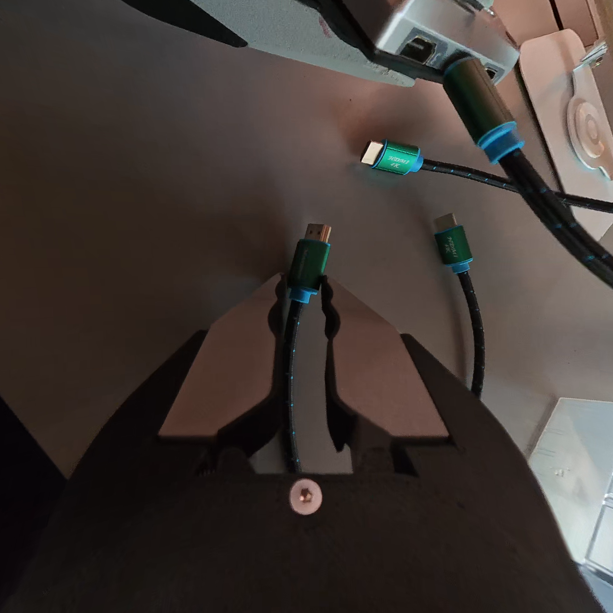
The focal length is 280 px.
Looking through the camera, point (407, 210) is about 20.1 cm away.
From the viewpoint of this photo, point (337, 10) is 7.3 cm away.
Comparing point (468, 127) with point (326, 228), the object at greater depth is point (326, 228).
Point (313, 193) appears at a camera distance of 16.8 cm.
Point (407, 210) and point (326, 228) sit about 8.7 cm from each other.
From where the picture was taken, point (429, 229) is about 20.9 cm away.
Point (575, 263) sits 30.4 cm from the camera.
